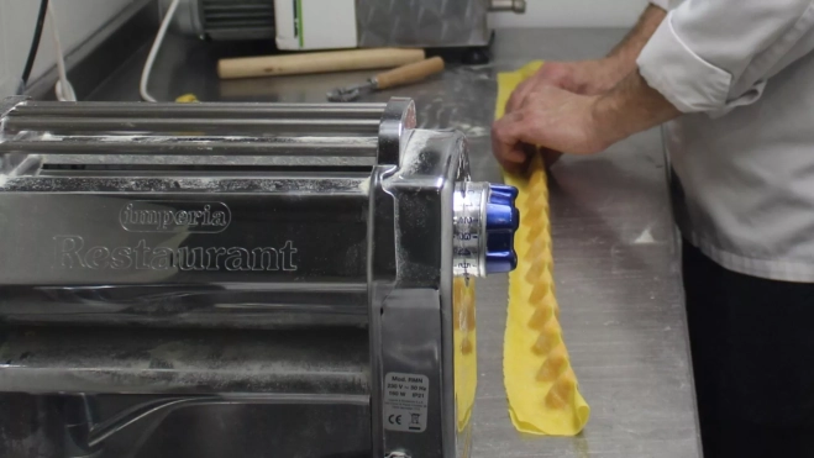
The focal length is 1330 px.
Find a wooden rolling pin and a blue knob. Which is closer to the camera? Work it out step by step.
Wooden rolling pin: at (316, 63), depth ~ 189.1 cm
Blue knob: at (502, 229), depth ~ 102.3 cm
Comparison: 102.3 < 189.1
Answer: blue knob
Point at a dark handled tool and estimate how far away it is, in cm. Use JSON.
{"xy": [389, 79], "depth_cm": 184.9}
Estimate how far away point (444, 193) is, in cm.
99.7
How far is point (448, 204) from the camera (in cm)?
99.9
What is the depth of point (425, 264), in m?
0.994
